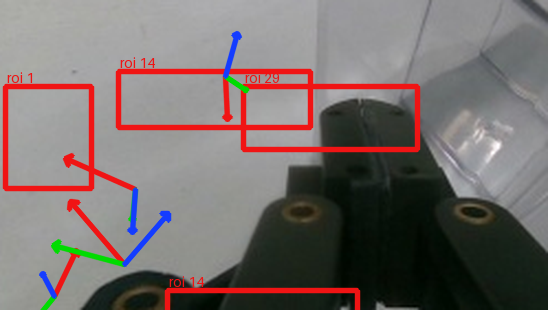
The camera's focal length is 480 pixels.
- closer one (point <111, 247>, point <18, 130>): Point <111, 247>
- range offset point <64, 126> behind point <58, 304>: 1.2 inches
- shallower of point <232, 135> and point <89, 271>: Point <89, 271>
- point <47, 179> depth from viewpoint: 6.4 inches
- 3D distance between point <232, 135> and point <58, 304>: 2.9 inches
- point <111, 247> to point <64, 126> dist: 1.9 inches
